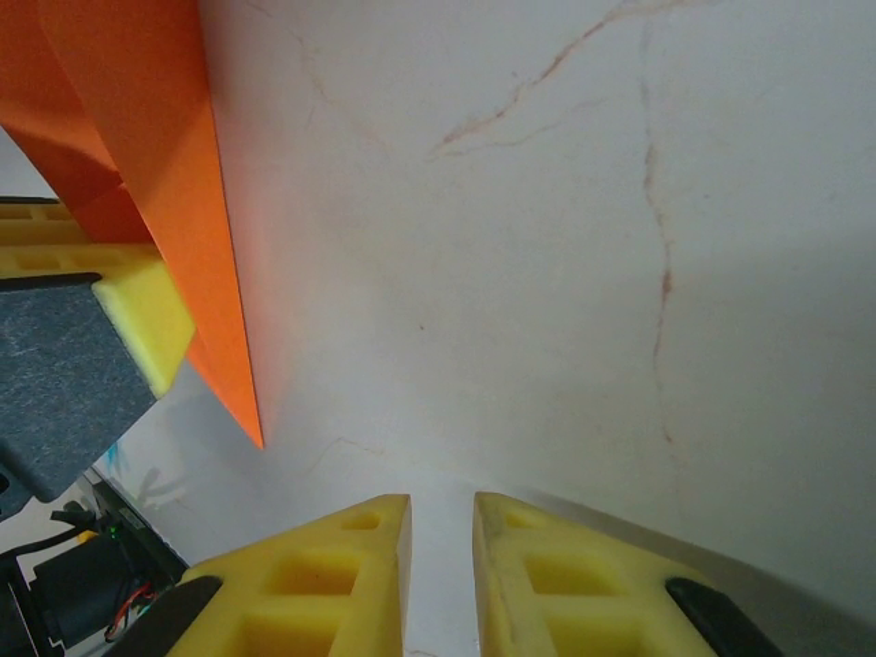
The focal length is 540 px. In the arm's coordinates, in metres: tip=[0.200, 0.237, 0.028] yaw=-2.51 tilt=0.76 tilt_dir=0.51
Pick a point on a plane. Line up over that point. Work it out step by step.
Plane: pixel (151, 125)
Going straight down, the gripper lands at: (506, 474)
Offset right in the picture ~ -0.093 m
Offset up in the picture ~ 0.064 m
Picture right, in the arm's axes = (cos(yaw), sin(yaw)) = (cos(-2.51), sin(-2.51)) = (-0.807, -0.590)
Picture up, in the arm's axes = (-sin(yaw), cos(yaw)) = (0.590, -0.807)
Move = offset right * picture right + offset up * picture up = -0.093 * (-0.807, -0.590) + 0.064 * (0.590, -0.807) = (0.113, 0.003) m
Goal = tip + move = (0.200, 0.237) + (0.113, 0.003) = (0.313, 0.240) m
Length of the move = sqrt(0.113**2 + 0.003**2) = 0.113 m
Already lined up (within 0.02 m)? 0.113 >= 0.02, so no
